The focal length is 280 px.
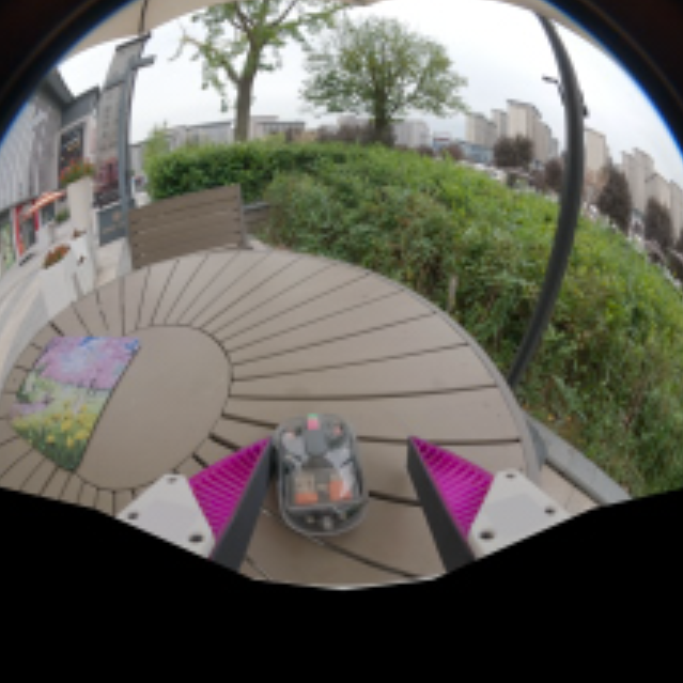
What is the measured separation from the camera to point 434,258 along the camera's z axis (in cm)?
171.0

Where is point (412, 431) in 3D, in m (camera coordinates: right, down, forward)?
(0.062, 0.079, 0.234)

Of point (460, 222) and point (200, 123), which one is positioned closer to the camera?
point (460, 222)

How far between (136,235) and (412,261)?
1579 mm

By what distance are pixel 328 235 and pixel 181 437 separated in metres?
2.38

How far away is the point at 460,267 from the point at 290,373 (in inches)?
60.84

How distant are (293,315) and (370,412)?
180 mm

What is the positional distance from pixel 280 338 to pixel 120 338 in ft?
0.82

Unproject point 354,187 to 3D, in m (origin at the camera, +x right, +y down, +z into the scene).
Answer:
(0.121, -1.470, 2.401)

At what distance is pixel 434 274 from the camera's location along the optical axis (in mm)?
1753

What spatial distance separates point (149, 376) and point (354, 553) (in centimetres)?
27.6

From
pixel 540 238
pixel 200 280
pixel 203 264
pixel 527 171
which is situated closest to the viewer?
pixel 200 280

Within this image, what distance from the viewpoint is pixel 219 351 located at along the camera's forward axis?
30.9 centimetres

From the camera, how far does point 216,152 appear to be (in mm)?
2593

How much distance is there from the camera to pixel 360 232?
6.959ft

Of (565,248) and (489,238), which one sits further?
(489,238)

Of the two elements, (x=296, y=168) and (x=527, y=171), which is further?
(x=527, y=171)

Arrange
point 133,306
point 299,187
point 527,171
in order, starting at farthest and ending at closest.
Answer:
point 527,171 > point 299,187 > point 133,306

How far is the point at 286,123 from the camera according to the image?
4.48 metres

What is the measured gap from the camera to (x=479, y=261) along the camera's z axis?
1.41 meters

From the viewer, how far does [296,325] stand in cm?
35.4

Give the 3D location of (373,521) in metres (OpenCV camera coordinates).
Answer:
(0.022, 0.128, 0.169)

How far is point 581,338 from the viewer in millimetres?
1000
